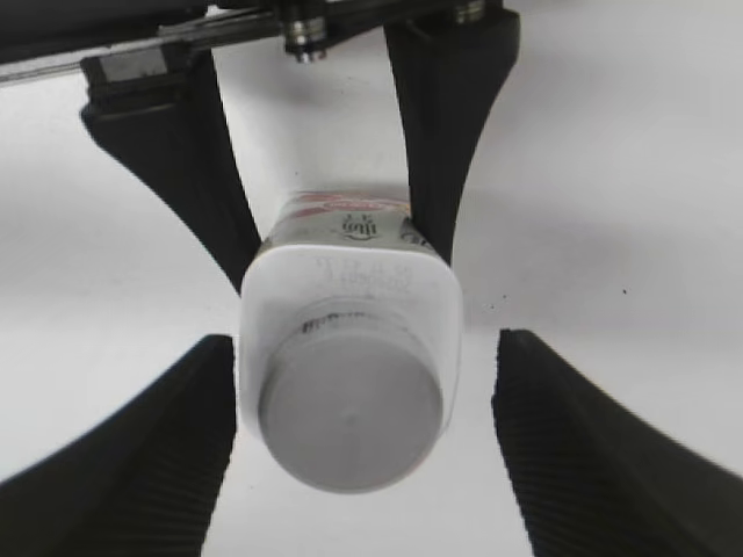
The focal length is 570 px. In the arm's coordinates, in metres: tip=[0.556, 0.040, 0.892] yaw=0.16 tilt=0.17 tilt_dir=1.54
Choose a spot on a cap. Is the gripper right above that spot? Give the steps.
Cap: at (348, 418)
Going straight down, the gripper lands at: (368, 376)
Error right in the image ≈ -0.005 m
Error up in the image ≈ -0.004 m
Image right, in the arm's axes = (cos(yaw), sin(yaw)) = (cos(0.16), sin(0.16)) = (0.987, 0.159)
Image up, in the arm's axes = (-sin(yaw), cos(yaw)) = (-0.159, 0.987)
Move = error right · image right + error up · image up = -0.005 · (0.987, 0.159) + (-0.004) · (-0.159, 0.987) = (-0.004, -0.005) m
New position = tip + move = (0.556, 0.040) + (-0.004, -0.005) = (0.552, 0.035) m
Length of the move = √((-0.004)² + (-0.005)²) = 0.006 m
Lined up (within 0.02 m)? 0.006 < 0.02, so yes
